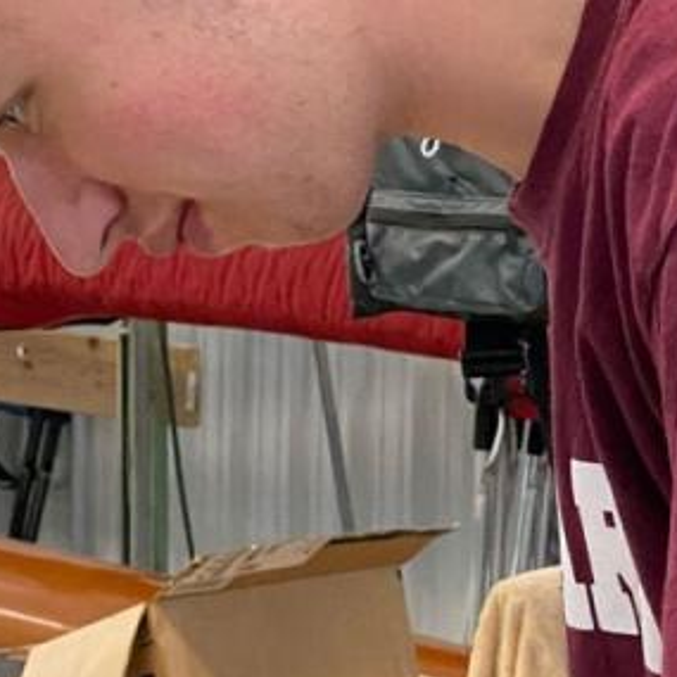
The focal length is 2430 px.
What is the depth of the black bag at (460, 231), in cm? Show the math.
Endpoints: (348, 271), (544, 271)
Physical size ≈ 21.1 cm
Apparent size = 544 - 348 = 196 px
Distance from the camera = focal length · physical size / apparent size = 2430 · 21.1 / 196 = 261.6 cm
